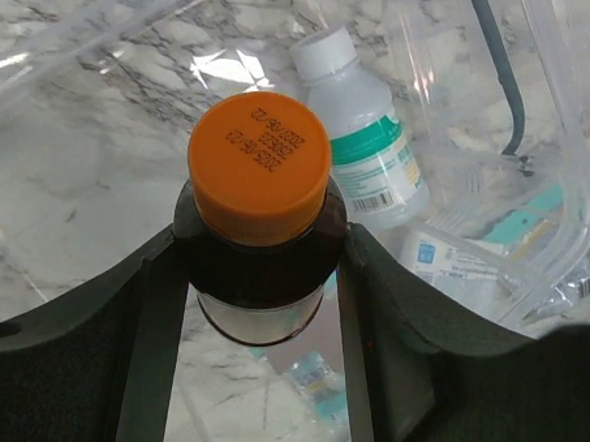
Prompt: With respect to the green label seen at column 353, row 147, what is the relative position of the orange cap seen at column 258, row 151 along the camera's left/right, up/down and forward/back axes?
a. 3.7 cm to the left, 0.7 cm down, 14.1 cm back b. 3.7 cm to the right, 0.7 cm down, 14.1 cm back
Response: a.

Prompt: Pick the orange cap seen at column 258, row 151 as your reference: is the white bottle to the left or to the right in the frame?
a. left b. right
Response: b.

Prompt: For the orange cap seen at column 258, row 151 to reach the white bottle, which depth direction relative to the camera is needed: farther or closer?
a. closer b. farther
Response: b.

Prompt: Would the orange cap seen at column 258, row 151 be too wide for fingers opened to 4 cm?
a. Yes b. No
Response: b.

